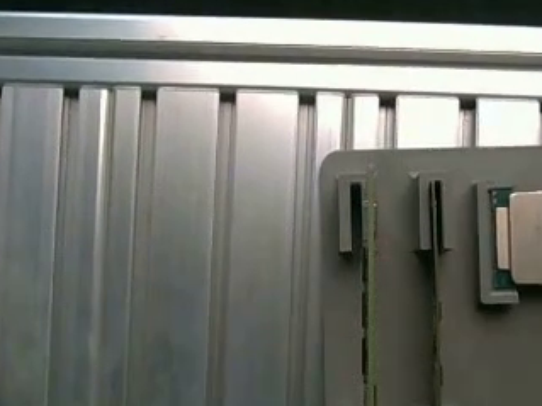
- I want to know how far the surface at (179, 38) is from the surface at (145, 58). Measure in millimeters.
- 22 mm
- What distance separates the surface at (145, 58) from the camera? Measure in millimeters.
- 355 mm
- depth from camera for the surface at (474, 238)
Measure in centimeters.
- 31.2 cm
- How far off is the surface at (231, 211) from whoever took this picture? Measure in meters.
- 0.335 m
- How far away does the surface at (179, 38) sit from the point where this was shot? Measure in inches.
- 13.6 in
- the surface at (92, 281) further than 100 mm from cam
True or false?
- true
